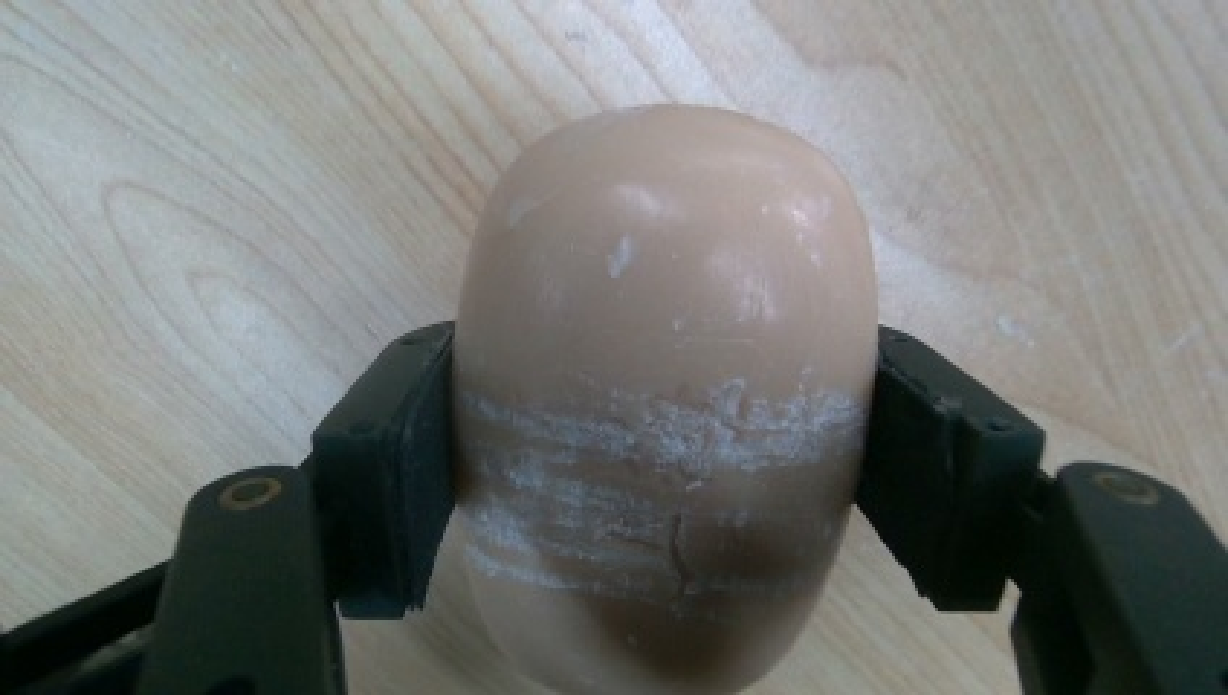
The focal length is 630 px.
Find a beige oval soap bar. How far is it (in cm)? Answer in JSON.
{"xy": [661, 351], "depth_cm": 6.6}
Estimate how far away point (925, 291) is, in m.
0.129
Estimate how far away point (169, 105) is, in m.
0.115
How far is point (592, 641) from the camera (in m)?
0.076
